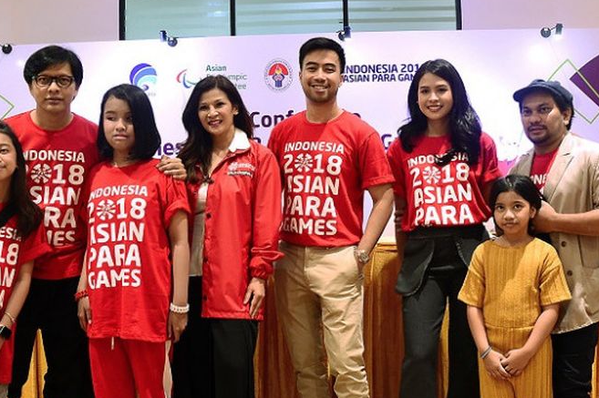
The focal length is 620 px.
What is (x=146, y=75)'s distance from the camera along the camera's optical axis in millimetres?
4770

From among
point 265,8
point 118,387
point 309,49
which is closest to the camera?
point 118,387

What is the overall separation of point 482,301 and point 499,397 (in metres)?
0.35

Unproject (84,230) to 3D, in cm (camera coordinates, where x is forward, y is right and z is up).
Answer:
(253, -88, -13)

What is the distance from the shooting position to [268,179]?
2.48 m

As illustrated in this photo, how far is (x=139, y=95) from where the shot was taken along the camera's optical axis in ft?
7.95

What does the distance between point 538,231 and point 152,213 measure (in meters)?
1.49

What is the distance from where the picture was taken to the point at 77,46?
4819 mm

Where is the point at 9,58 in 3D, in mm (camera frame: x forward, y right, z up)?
(4908, -2307, 1117)

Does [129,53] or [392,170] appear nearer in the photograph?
[392,170]

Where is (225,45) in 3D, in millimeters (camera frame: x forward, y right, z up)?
(4745, -566, 1174)

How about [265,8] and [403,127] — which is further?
[265,8]

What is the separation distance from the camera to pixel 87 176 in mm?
2537

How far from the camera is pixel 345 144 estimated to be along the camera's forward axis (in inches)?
104

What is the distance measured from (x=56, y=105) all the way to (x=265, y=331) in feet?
4.67

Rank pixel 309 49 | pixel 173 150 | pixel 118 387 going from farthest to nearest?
pixel 173 150, pixel 309 49, pixel 118 387

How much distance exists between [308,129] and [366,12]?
3690mm

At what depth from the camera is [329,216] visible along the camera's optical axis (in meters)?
2.59

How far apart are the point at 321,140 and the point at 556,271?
41.8 inches

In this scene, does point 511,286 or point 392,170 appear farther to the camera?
point 392,170

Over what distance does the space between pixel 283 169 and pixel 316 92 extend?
362 mm

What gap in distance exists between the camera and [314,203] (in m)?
2.60

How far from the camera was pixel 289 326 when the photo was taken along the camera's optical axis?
264 cm
